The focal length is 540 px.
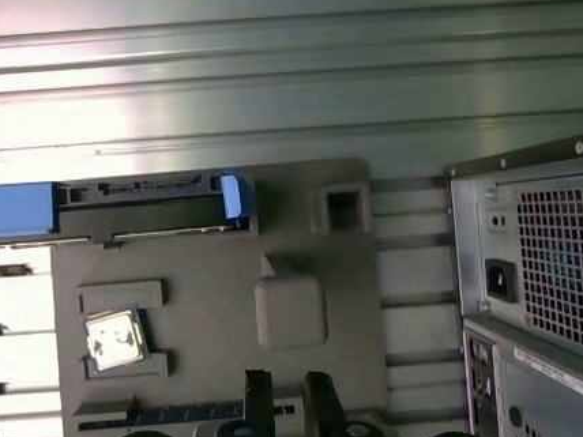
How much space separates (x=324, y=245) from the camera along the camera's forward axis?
36.8 centimetres

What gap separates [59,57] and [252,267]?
7.76 inches

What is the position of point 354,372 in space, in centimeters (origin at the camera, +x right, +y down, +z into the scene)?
(4.2, 10.3, 37.1)

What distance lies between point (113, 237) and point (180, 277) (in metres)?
0.150

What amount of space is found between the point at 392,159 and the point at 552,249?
0.126 m

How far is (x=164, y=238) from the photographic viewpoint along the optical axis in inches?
14.07

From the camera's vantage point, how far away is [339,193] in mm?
333

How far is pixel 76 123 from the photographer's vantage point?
359 mm

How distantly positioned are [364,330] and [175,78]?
0.705 ft

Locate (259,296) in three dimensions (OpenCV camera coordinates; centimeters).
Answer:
(-1.4, 3.2, 22.6)

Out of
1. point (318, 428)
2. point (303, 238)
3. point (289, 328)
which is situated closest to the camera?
point (318, 428)

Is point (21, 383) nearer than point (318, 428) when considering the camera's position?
No

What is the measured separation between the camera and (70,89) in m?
0.359

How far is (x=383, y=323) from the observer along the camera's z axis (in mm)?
377

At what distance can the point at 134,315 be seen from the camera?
1.133ft

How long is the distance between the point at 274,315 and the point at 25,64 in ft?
0.867

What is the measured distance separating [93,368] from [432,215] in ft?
0.813

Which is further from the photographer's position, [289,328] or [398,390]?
[398,390]

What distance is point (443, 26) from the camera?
1.238 feet

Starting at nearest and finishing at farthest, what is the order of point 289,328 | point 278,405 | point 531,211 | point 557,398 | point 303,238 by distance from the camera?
point 289,328 → point 557,398 → point 531,211 → point 278,405 → point 303,238

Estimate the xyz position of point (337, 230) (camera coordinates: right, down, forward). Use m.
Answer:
(0.029, 0.008, 0.357)

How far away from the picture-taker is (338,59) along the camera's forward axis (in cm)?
37.2
